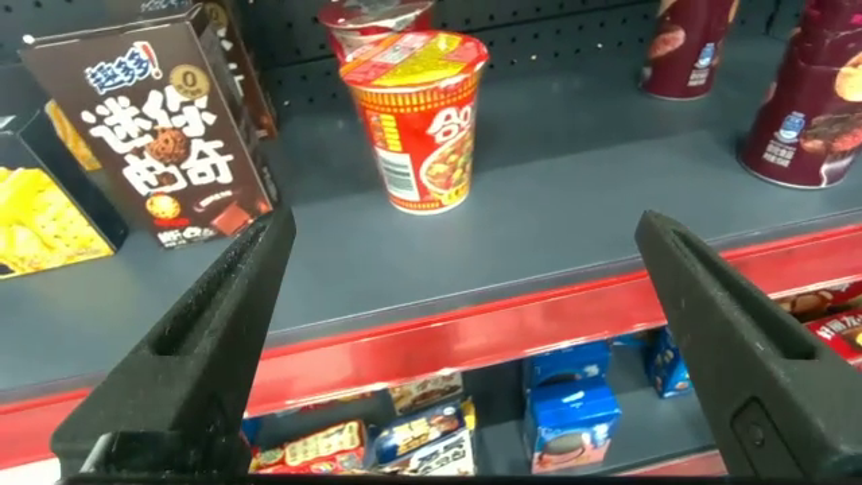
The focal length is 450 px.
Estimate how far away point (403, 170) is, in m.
0.303
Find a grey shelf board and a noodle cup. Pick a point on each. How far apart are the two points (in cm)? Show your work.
Grey shelf board: at (597, 152), depth ≈ 37.5 cm
Noodle cup: at (411, 74), depth ≈ 26.3 cm
Gap in the image plane ≈ 15.3 cm
Depth gap = 37.5 − 26.3 = 11.2 cm
Straight-line distance = √(gap in the image plane² + depth gap²) = √(15.3² + 11.2²) = 19.0 cm
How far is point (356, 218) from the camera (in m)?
0.337
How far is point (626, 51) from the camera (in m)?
0.500
